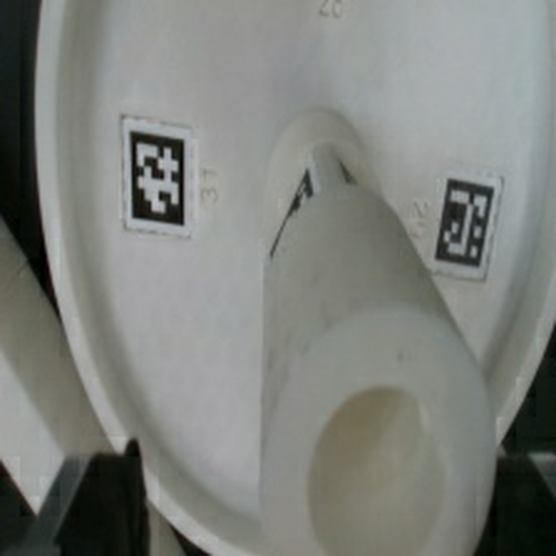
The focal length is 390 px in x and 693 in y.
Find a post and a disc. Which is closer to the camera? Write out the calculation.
Post: pixel (373, 373), depth ≈ 6.8 cm
Disc: pixel (224, 299), depth ≈ 16.5 cm
Depths: 6.8 < 16.5
Closer: post
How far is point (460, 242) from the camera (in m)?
0.17
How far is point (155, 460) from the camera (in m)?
0.17
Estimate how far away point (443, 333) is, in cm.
6.7
